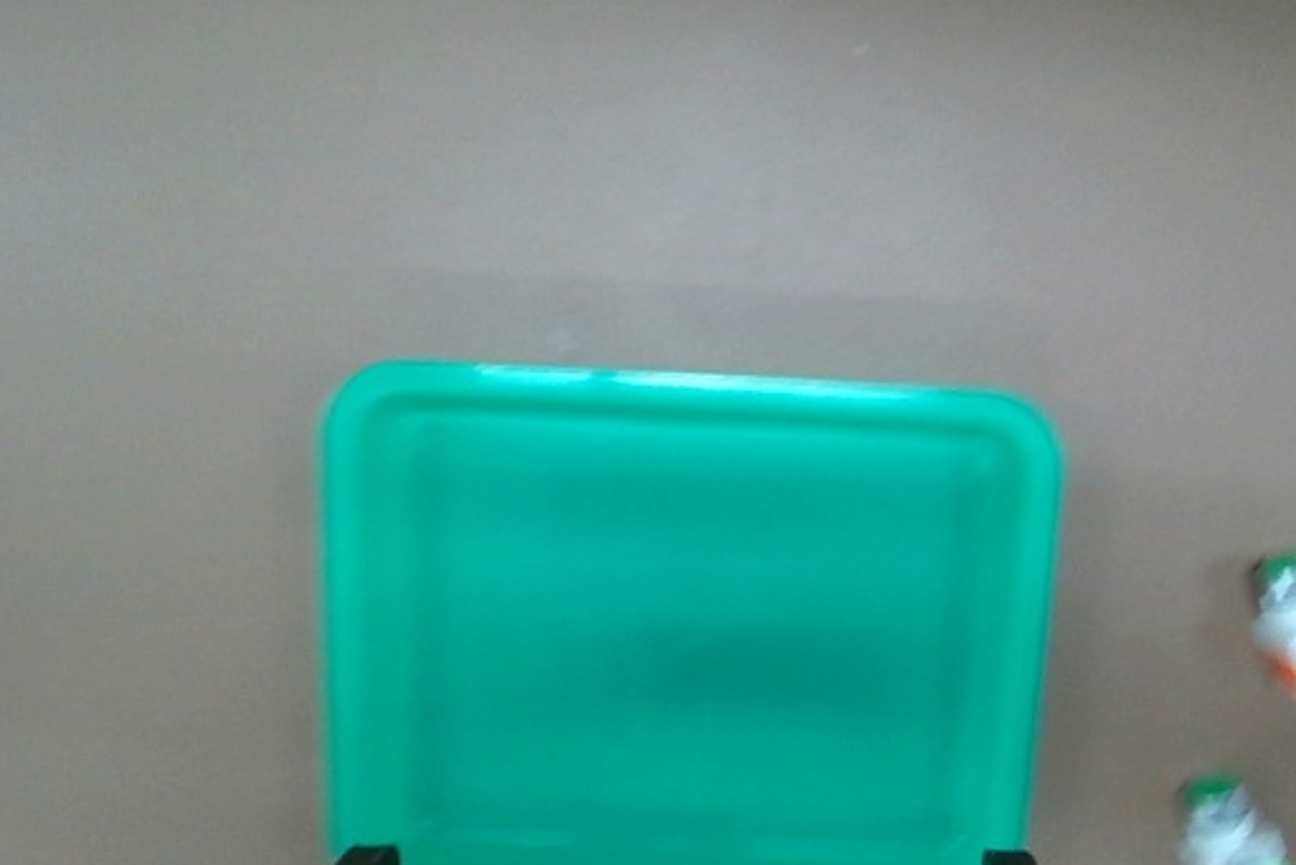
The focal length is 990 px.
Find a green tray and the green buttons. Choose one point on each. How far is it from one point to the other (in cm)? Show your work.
Green tray: at (686, 643), depth ≈ 48.6 cm
Green buttons: at (1231, 845), depth ≈ 49.7 cm
Difference across the image ≈ 29.6 cm
Depth difference = 49.7 - 48.6 = 1.1 cm
Distance = √(difference across the image² + depth difference²) = √(29.6² + 1.1²) = 29.6 cm
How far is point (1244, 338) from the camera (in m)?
0.463
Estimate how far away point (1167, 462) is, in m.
0.474
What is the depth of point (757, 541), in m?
0.477
